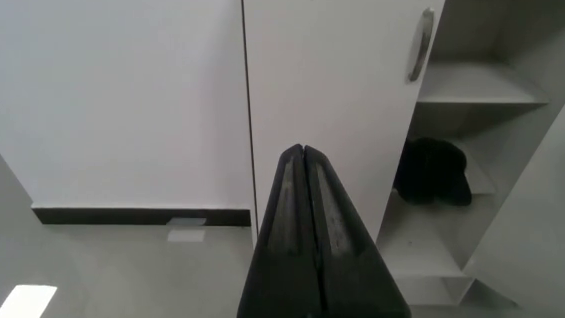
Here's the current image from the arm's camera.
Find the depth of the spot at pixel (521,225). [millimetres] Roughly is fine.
563
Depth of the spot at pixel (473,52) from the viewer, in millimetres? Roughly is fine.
635
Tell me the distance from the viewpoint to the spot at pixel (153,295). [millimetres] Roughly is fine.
736
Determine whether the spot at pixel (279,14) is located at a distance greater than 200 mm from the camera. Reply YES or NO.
YES
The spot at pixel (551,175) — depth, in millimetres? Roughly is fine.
507
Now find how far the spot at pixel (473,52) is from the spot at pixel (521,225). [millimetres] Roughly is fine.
330
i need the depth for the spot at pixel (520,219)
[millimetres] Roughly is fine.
561
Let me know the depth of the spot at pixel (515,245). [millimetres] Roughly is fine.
583
